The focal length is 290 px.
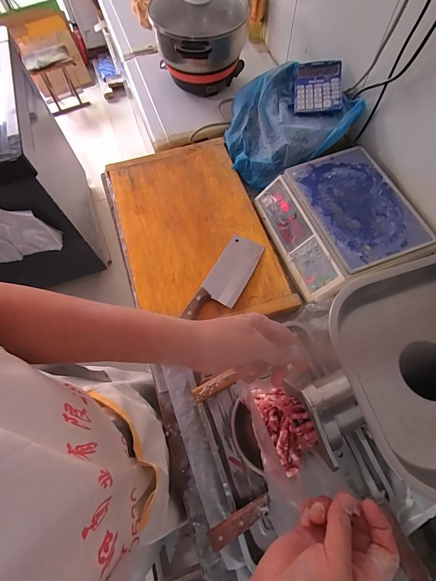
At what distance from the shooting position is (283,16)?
101.4cm

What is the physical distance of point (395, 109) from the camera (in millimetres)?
675

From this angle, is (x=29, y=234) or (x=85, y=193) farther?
(x=85, y=193)

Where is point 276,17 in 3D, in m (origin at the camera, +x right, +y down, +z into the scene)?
(0.206, -0.966, 1.019)

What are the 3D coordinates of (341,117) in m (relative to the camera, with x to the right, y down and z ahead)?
(0.320, -0.447, 0.746)

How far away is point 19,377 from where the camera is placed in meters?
0.263

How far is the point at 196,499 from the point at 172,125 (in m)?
1.189

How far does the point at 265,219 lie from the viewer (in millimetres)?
785

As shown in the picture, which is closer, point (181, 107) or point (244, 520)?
point (244, 520)

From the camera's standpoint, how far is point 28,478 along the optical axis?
0.594 feet

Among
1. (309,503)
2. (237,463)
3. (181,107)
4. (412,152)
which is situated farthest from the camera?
(181,107)

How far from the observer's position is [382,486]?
52.5 cm

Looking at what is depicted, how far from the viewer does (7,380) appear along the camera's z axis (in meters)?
0.248

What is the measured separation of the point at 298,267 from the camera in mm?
714

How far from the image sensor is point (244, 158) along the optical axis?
814mm

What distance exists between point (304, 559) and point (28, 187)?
117.9cm

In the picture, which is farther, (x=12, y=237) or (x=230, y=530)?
(x=12, y=237)

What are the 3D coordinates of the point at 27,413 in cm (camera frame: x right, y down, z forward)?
(-16.4, 10.6, 24.8)

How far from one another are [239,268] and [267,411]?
1.095 ft

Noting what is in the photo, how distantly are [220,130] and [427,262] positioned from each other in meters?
0.808

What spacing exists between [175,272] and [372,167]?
572 millimetres

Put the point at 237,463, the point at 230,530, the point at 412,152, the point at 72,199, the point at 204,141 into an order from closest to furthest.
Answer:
the point at 230,530 < the point at 237,463 < the point at 412,152 < the point at 204,141 < the point at 72,199

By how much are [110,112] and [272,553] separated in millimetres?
2744
